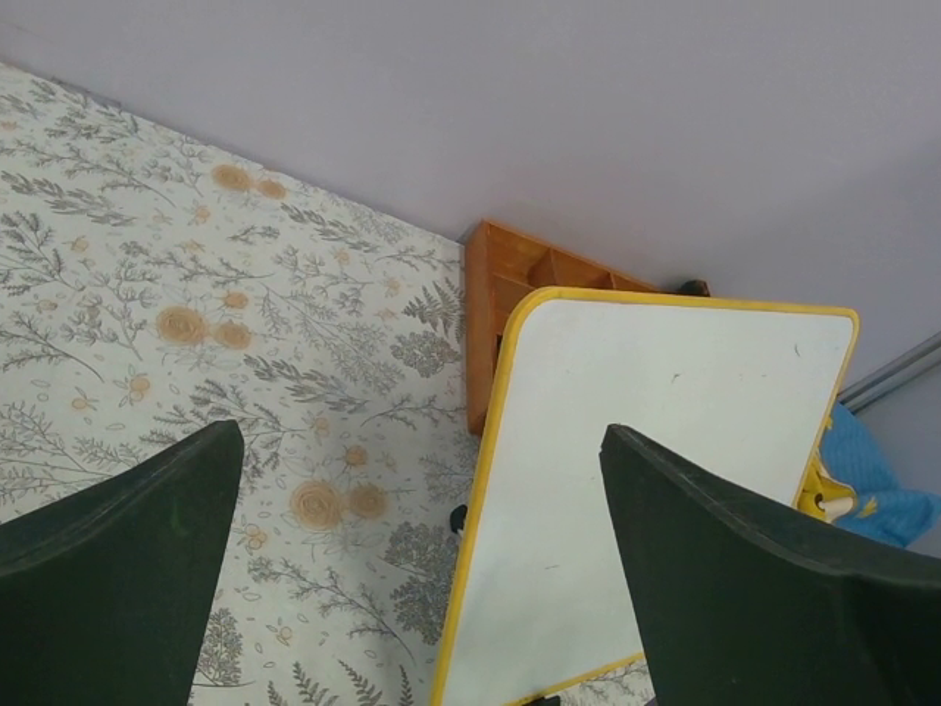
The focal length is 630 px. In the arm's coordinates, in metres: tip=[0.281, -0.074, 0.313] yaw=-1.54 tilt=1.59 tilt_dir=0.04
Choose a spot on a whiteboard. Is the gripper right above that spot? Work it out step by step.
Whiteboard: at (709, 371)
Spot straight below the gripper: below the image
Gap right in the image ~ 0.241 m
Gap up in the image ~ 0.176 m
Image right, in the arm's axes = (cos(yaw), sin(yaw)) = (cos(-1.54), sin(-1.54)) = (0.031, -1.000)
Image up, in the arm's axes = (-sin(yaw), cos(yaw)) = (1.000, 0.031)
Move = gap right * image right + gap up * image up = 0.241 * (0.031, -1.000) + 0.176 * (1.000, 0.031) = (0.183, -0.236) m
Target = tip + move = (0.281, -0.074) + (0.183, -0.236) = (0.464, -0.310) m
Length of the move = sqrt(0.183**2 + (-0.236)**2) = 0.299 m
Lined up (within 0.02 m)? 0.299 >= 0.02, so no
